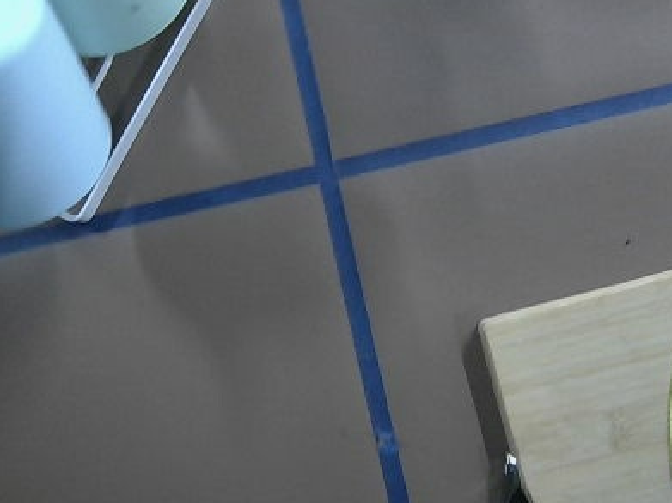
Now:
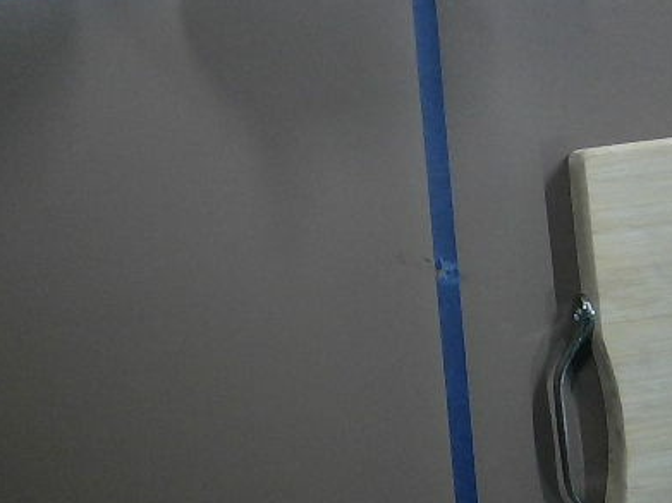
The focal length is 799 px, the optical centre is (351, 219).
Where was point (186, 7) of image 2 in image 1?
[141, 244]
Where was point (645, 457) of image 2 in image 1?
out of view
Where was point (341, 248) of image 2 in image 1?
[289, 430]
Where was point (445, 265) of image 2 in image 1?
[383, 435]
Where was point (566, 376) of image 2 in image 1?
out of view
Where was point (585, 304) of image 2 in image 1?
[510, 458]
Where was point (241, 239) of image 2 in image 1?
[204, 432]
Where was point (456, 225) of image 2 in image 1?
[387, 398]
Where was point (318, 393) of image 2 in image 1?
out of view
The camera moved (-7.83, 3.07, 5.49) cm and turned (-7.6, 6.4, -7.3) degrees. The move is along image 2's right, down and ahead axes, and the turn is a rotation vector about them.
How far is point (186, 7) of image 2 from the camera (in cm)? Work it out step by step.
Same point in image 1: (141, 244)
Lens distortion: small
With the camera's turn undone = (141, 244) rotated by (7.6, -6.4, 7.3) degrees = (46, 103)
Disparity in x = 46 - 186 = -140 px
Pixels from centre = 46 - 351 = -305 px
Depth = (focal length * move right - pixels from centre * move ahead) / disparity = (799 * (-7.83) - (-305) * 5.49) / (-140) = (-6256.17 - (-1674.45)) / (-140) = -4581.72 / (-140) = 32.7 cm
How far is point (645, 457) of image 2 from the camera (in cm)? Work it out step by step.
Same point in image 1: out of view, so can't triangulate
Depth by eye: about 33.3 cm
